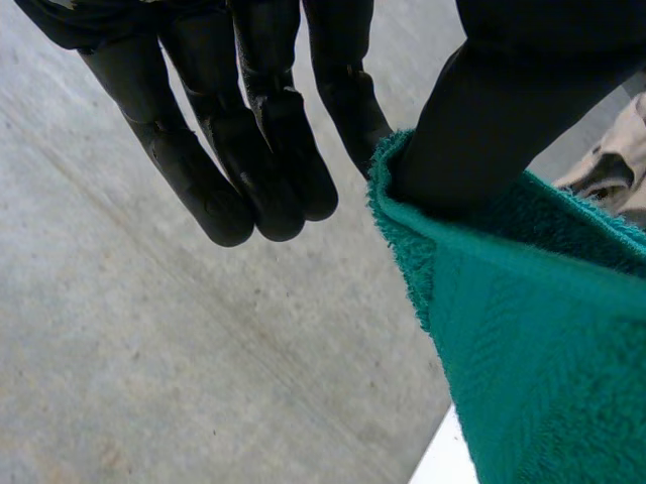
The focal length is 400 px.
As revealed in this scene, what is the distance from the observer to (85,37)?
92 millimetres

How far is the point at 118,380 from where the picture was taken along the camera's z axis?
0.60m

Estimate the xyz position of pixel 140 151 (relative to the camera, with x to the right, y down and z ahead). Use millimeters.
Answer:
(-330, -169, 710)

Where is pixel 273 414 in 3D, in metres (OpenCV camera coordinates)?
(-0.085, 0.282, 0.656)

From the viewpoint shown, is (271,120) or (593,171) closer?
(271,120)

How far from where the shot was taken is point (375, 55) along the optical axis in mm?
1007

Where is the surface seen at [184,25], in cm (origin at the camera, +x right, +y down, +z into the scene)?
(-3.7, -5.8, 10.3)

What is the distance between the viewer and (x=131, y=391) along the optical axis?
1.963 feet

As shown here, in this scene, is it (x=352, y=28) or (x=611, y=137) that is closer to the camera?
(x=352, y=28)

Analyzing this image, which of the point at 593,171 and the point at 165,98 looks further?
the point at 593,171

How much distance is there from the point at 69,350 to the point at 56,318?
0.175 ft

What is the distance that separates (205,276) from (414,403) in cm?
45.4

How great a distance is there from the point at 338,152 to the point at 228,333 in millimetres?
460

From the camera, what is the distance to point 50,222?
628 millimetres

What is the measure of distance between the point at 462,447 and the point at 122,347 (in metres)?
0.58

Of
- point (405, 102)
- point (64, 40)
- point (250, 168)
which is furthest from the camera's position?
point (405, 102)

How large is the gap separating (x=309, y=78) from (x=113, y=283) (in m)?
0.61

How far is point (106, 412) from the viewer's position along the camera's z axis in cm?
57.9

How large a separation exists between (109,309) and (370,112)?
615 millimetres

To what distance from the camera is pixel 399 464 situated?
70.1cm

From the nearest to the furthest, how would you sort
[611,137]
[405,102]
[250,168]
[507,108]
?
1. [507,108]
2. [250,168]
3. [611,137]
4. [405,102]

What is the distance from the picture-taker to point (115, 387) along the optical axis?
1.944 feet

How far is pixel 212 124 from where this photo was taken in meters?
0.12
